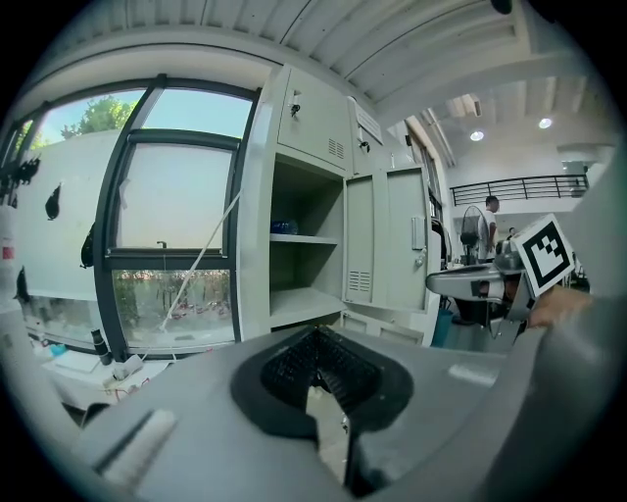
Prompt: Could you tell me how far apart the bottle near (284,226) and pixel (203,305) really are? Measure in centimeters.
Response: Roughly 86.7 cm.

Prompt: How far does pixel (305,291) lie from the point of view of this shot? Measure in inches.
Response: Roughly 23.5 in.

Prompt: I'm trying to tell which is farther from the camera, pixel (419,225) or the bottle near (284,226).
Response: The bottle near (284,226).

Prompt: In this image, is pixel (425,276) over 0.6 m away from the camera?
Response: No.

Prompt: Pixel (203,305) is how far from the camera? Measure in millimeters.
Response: Roughly 843 mm.

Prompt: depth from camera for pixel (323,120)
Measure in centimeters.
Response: Roughly 41.7 cm.

